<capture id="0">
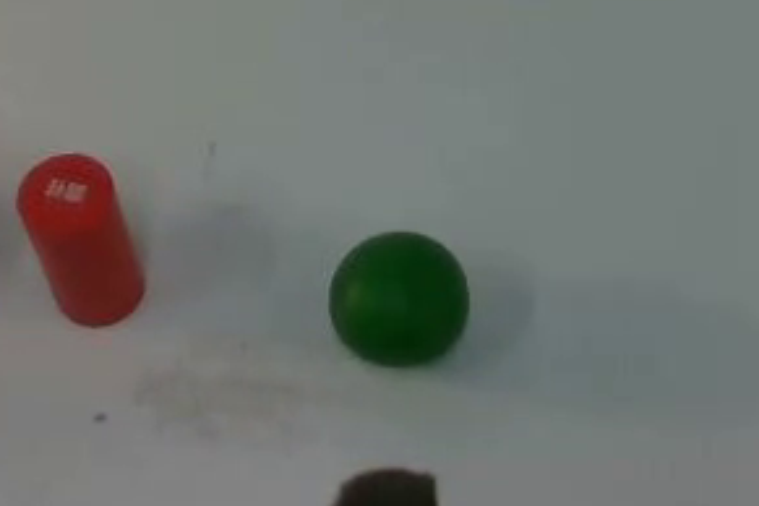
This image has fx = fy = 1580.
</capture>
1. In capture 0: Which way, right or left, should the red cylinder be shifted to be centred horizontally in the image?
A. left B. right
B. right
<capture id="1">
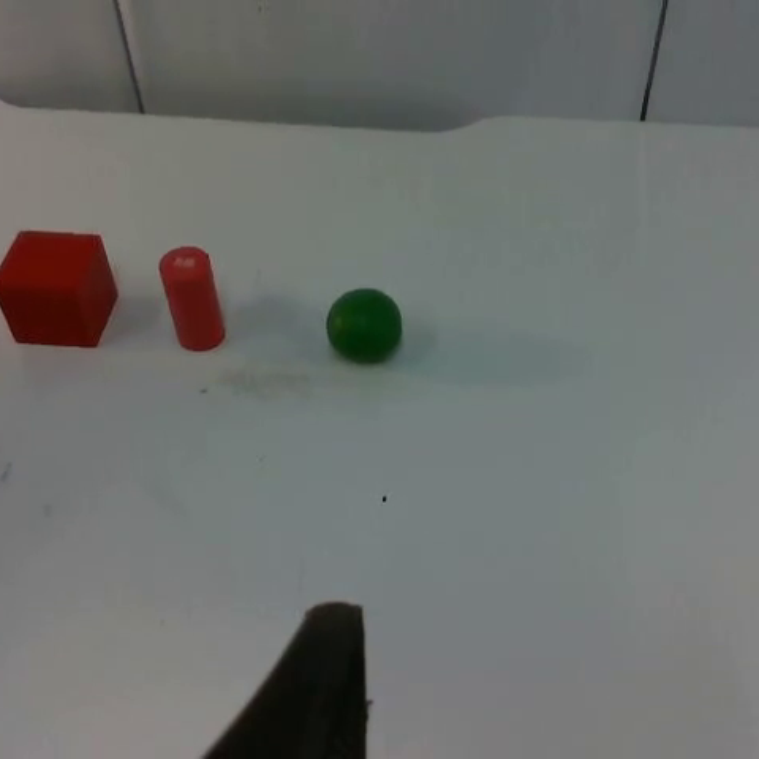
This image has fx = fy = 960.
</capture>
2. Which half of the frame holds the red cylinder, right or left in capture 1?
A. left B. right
A. left
